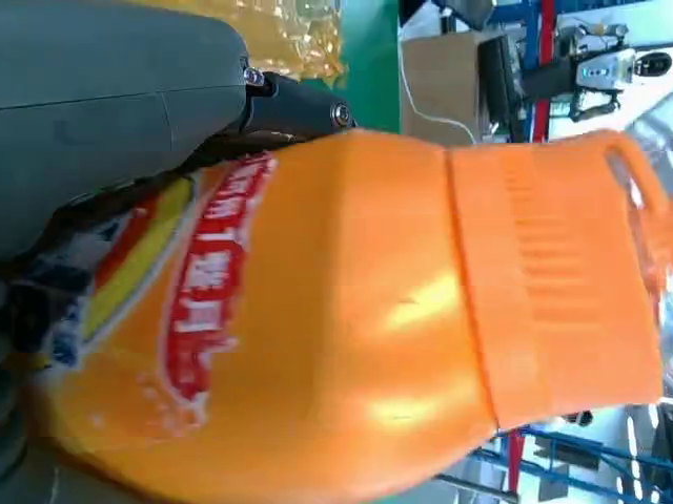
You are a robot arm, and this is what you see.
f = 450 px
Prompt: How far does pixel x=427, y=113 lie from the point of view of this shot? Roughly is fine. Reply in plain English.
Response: Its depth is about 0.76 m.

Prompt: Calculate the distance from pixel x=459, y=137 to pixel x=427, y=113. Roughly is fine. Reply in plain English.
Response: About 0.07 m apart.

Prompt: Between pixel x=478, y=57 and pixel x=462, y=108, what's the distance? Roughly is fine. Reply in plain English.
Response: Approximately 0.09 m.

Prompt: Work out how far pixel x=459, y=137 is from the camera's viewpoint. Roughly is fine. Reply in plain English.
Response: It's about 0.75 m away.

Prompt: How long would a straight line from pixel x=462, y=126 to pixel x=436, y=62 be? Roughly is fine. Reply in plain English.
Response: Around 0.11 m.

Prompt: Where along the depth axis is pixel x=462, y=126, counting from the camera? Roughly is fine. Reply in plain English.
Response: It's about 0.75 m away.

